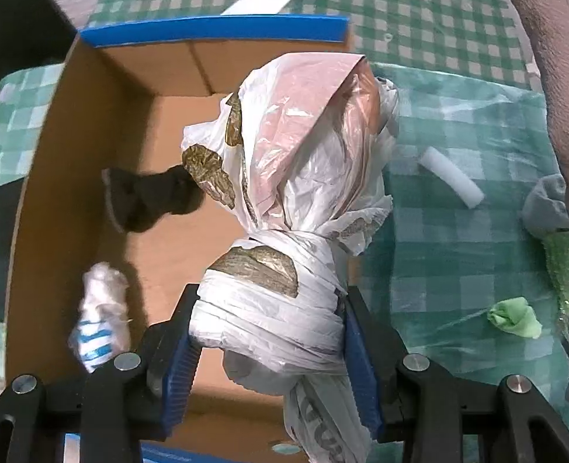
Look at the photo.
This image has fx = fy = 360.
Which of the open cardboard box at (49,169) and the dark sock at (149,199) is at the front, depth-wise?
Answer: open cardboard box
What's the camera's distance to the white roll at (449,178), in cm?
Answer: 29
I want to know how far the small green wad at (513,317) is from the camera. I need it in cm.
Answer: 26
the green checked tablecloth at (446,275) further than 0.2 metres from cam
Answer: Yes.
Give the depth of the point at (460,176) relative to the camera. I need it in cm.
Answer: 29
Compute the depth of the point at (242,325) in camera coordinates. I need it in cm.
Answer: 9
